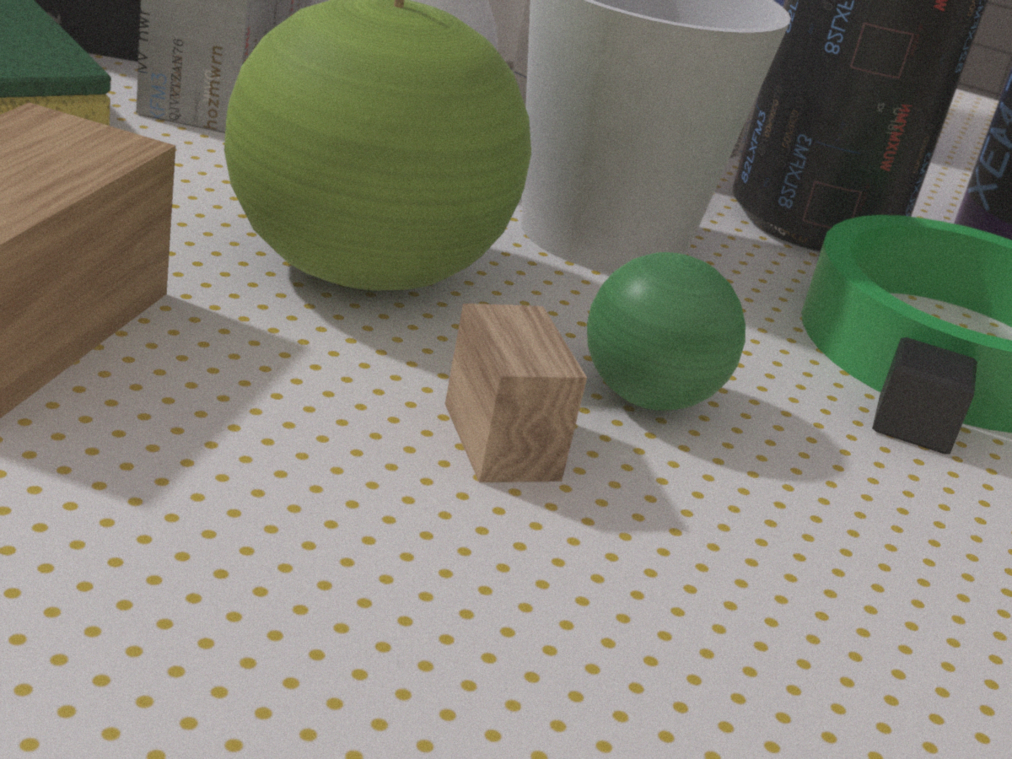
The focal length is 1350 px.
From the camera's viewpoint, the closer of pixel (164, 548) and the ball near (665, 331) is pixel (164, 548).
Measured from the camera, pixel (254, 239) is 0.391m away.
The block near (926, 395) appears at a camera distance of 0.347m.
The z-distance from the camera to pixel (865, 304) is 0.376m.
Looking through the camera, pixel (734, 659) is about 0.266m away.
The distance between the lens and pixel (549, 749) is 0.236m.
